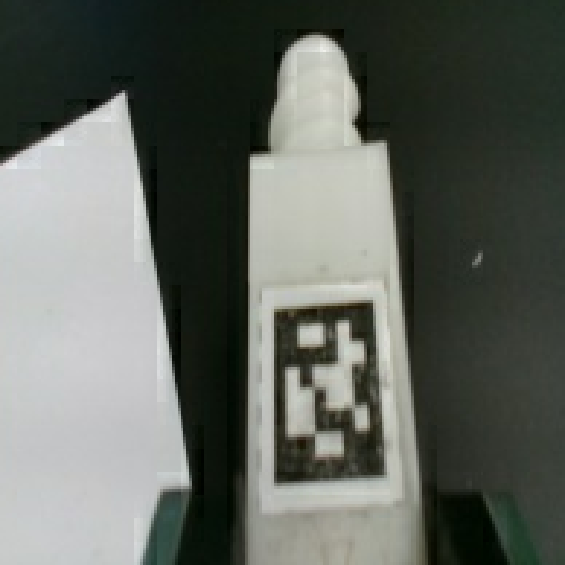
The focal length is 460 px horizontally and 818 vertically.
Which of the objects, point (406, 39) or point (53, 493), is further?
point (406, 39)

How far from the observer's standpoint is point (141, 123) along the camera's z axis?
148 mm

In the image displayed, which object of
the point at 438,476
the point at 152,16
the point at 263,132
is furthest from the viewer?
the point at 152,16

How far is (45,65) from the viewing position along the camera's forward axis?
160 mm

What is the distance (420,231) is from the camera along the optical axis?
0.419ft

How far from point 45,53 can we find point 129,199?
52mm

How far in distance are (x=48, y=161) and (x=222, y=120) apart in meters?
0.054

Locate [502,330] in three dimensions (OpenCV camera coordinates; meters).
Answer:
(0.057, 0.007, 0.117)

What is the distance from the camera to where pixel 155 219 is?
137mm

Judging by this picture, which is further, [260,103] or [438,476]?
[260,103]

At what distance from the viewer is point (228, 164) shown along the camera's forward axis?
14.1 centimetres

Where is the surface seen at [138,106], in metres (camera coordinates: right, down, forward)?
(-0.046, -0.032, 0.151)

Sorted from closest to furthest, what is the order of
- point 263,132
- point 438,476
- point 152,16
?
1. point 438,476
2. point 263,132
3. point 152,16

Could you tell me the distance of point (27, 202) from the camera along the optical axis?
143mm

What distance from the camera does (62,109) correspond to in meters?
0.153

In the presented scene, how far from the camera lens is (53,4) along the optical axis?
16.9 centimetres

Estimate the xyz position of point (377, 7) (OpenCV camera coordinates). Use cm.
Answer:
(3.2, -5.3, 15.5)

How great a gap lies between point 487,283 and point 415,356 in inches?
0.93

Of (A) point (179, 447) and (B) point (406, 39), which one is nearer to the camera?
(A) point (179, 447)

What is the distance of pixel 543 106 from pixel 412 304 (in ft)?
0.189

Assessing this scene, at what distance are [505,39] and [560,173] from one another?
3.2cm

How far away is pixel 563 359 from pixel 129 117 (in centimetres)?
13.1

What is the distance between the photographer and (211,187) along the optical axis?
5.46 inches
